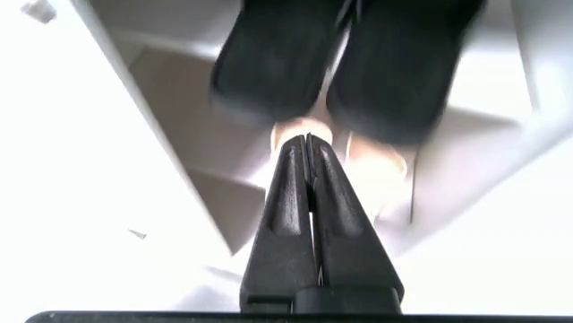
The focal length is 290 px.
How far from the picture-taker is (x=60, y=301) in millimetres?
737

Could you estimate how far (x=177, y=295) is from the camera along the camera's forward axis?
0.73 meters

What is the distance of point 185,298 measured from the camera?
728 mm

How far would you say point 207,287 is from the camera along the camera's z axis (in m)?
0.73

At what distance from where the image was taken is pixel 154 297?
73.6 cm

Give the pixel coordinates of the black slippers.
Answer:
[380,76]

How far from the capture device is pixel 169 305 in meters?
0.73
